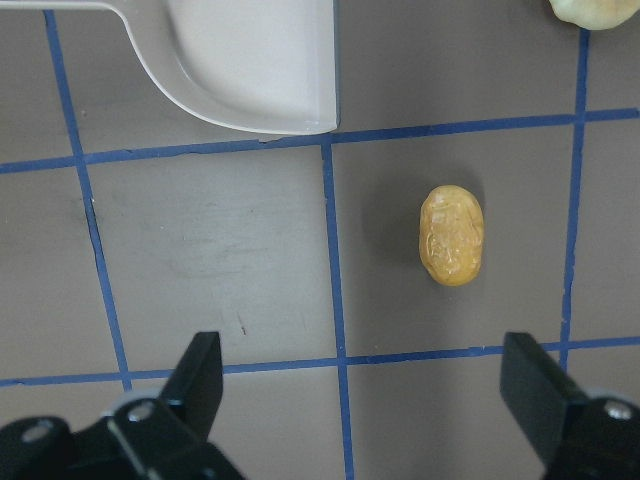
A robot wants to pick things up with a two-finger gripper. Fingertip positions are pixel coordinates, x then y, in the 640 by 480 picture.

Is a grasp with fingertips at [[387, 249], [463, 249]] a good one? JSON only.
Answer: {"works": false, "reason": "finger_hits_object"}

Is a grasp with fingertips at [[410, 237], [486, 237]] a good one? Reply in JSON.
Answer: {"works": true}

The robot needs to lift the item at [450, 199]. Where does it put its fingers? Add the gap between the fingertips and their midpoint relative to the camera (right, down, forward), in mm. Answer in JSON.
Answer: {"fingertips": [[408, 232], [488, 235]], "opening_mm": 76, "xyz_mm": [118, -4, 436]}

